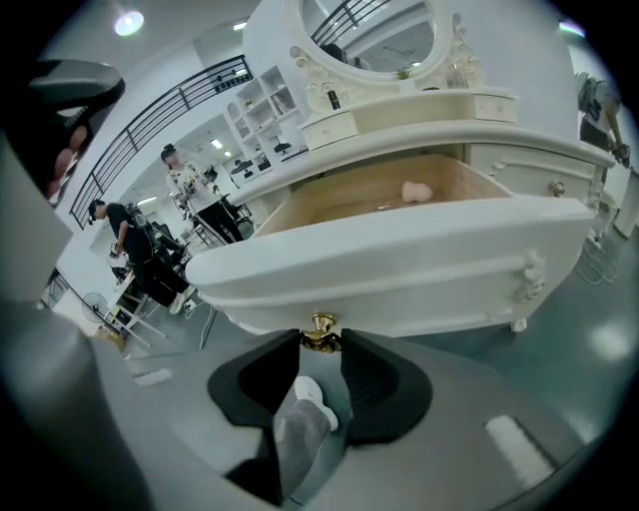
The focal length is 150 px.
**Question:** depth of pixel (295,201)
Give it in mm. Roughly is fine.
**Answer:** 297 mm.

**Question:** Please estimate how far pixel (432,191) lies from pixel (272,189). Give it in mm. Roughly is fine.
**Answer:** 319 mm.

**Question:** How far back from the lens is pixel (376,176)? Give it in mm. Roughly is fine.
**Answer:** 275 mm.

